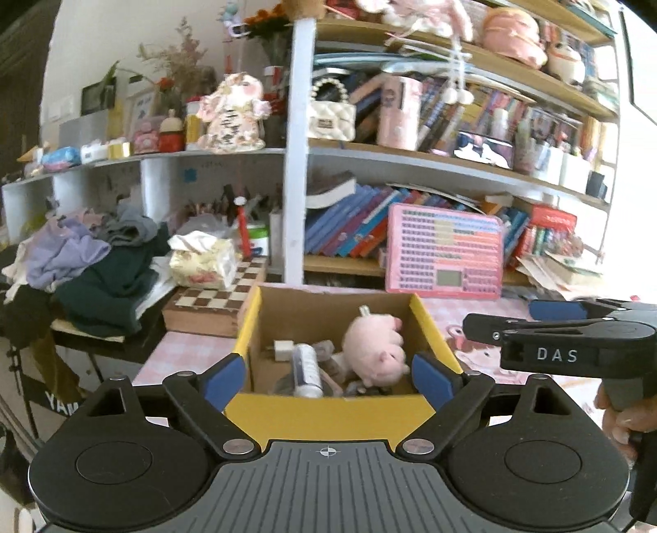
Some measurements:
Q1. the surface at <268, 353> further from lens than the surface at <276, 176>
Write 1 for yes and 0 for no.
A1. 0

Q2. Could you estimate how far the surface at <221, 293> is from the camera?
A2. About 0.555 m.

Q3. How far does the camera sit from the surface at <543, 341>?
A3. About 0.121 m.

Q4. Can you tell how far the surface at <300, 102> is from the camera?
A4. About 0.557 m.

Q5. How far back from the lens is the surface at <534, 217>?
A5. About 0.772 m.

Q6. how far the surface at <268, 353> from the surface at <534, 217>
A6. About 0.841 m.

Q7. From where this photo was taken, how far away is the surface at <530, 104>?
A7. About 0.609 m.

